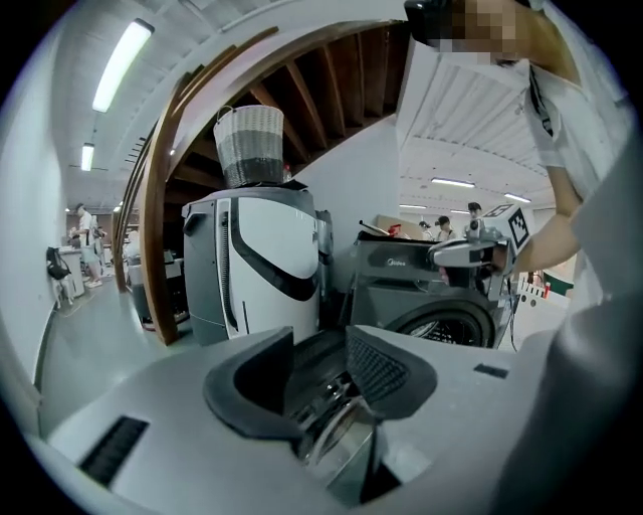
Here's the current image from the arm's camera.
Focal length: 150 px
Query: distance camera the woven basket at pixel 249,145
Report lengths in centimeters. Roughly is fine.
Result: Around 61 cm.
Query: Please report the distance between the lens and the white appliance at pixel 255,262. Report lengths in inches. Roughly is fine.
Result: Depth: 22 in.
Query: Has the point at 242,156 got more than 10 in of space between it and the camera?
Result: yes
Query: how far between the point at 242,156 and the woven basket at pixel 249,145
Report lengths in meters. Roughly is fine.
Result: 0.06 m
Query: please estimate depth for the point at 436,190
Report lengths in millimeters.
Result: Roughly 3372 mm.
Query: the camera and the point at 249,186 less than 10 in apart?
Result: no
